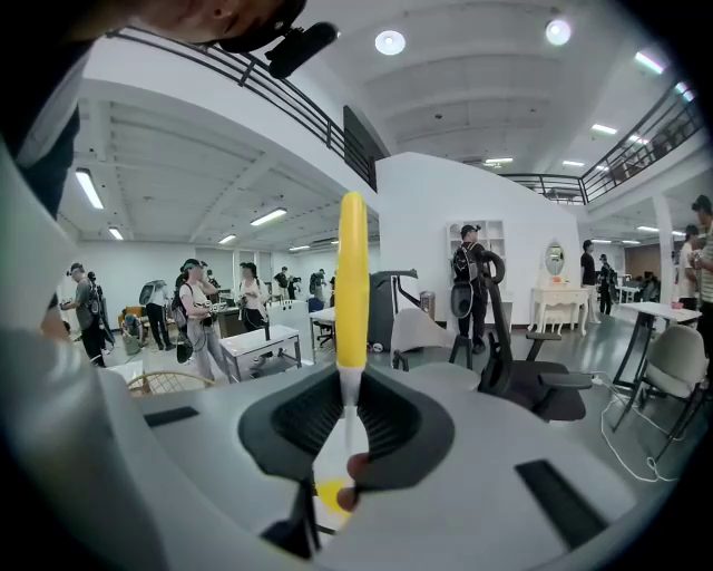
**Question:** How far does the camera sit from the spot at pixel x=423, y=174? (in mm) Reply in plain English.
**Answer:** The spot at pixel x=423, y=174 is at a depth of 2752 millimetres.

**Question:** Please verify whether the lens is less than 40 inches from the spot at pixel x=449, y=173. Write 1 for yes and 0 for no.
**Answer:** 0

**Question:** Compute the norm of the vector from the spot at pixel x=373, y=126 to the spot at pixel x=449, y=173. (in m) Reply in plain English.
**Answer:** A string stretched from the spot at pixel x=373, y=126 to the spot at pixel x=449, y=173 would measure 2.633 metres.

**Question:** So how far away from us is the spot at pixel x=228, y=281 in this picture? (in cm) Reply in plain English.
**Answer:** The estimated depth of the spot at pixel x=228, y=281 from the camera is 565.3 centimetres.

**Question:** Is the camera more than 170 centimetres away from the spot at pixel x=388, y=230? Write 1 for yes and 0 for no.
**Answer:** 1

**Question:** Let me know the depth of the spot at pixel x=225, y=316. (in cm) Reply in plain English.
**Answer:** In camera coordinates, the spot at pixel x=225, y=316 has a depth of 263.2 centimetres.

